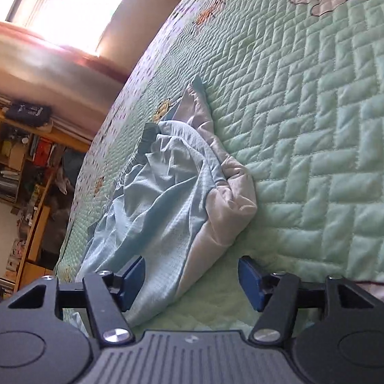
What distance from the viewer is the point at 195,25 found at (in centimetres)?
59.3

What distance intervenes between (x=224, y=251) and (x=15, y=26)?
2.58m

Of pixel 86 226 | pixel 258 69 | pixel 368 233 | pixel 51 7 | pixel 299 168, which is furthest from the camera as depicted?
pixel 51 7

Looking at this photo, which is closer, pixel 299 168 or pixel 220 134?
pixel 299 168

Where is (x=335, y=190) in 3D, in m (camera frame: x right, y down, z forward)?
(0.083, -0.001, 0.133)

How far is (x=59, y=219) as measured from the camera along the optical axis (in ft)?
7.20

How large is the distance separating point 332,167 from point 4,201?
2911 mm

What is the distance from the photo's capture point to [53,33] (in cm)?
174.7

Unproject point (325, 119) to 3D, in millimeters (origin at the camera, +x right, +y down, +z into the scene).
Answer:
(92, -51, 155)

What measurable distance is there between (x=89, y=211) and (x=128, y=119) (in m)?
0.33

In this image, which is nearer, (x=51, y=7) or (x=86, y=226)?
(x=86, y=226)

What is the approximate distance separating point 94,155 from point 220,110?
114.1 cm

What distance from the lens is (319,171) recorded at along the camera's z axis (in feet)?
0.48

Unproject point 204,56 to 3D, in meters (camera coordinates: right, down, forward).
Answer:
(0.021, -0.242, 0.414)

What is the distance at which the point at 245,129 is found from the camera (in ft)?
0.74

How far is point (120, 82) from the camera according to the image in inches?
81.68

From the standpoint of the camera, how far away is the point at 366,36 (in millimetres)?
135

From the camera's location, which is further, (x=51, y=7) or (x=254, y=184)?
(x=51, y=7)

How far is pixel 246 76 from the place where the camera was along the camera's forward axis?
0.859ft

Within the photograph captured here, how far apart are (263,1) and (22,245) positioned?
2505 mm

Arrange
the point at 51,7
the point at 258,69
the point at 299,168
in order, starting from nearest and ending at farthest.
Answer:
the point at 299,168 < the point at 258,69 < the point at 51,7

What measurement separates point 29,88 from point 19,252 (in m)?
1.50

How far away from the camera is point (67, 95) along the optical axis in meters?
1.98
